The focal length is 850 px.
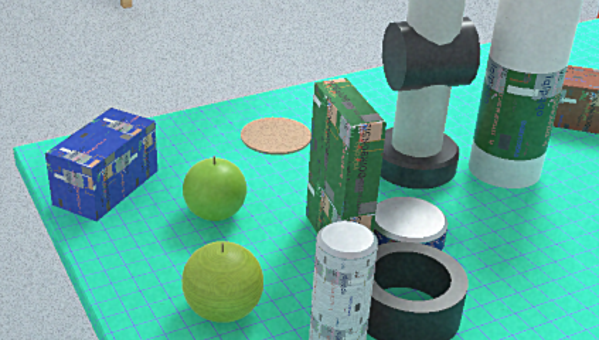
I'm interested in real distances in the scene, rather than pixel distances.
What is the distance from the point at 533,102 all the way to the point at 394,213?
0.21m

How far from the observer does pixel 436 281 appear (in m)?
0.88

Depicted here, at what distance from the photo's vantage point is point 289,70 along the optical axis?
289.4cm

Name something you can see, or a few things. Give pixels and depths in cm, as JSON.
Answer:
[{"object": "coaster", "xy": [275, 136], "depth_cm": 114.6}, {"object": "bottle", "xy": [527, 63], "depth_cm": 98.4}, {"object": "box", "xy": [102, 163], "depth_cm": 94.8}, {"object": "can", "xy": [341, 292], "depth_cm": 74.9}]

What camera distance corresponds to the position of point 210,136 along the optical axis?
1.15 metres

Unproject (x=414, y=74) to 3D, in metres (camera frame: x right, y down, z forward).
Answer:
(0.128, -0.108, 0.980)

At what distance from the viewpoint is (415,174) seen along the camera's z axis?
3.430ft

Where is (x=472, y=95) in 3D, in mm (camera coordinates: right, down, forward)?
(250, -108, 1278)

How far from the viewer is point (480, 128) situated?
41.81 inches

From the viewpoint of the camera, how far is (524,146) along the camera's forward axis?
104.1 centimetres

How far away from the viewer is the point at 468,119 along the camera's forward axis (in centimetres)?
121.6

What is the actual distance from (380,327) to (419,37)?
13.43 inches

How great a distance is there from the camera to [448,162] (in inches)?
41.49
